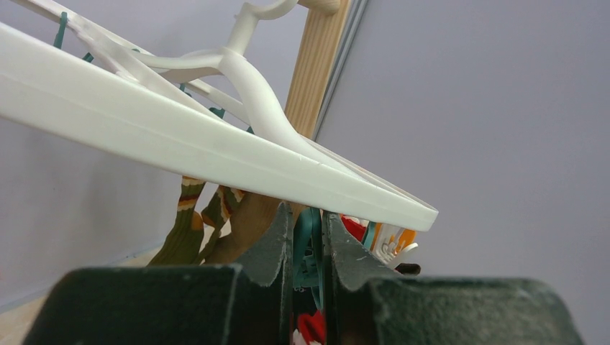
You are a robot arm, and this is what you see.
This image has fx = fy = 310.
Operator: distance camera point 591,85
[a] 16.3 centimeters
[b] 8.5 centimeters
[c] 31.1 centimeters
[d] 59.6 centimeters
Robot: [d] 59.6 centimeters
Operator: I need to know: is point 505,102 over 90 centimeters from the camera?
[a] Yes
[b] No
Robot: [b] No
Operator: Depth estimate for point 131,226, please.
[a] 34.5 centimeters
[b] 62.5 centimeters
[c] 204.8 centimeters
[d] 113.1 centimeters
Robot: [b] 62.5 centimeters
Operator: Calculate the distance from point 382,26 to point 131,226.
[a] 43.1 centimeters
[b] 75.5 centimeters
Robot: [b] 75.5 centimeters
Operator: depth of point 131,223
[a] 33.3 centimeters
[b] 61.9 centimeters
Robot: [b] 61.9 centimeters
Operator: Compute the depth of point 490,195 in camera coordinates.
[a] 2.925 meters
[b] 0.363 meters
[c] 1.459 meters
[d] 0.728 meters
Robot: [d] 0.728 meters
